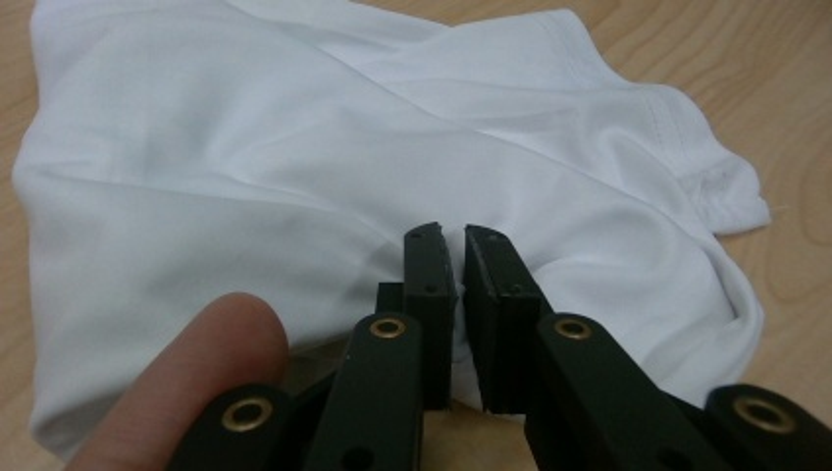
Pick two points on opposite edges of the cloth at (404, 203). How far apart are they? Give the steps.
Actual span ≈ 20.3 cm
Opposite edges: (29, 230), (756, 178)
Apparent span = sqrt((756 - 29)^2 + (230 - 178)^2) = 729 px
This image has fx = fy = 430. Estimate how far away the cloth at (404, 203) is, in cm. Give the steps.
Depth = focal length * actual span / apparent span = 430 * 20.3 / 729 = 12.0 cm
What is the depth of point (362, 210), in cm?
10.7
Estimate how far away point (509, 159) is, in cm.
12.1
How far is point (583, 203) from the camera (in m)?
0.11
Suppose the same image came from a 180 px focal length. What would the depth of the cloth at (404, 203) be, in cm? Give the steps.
Depth = focal length * actual span / apparent span = 180 * 20.3 / 729 = 5.0 cm
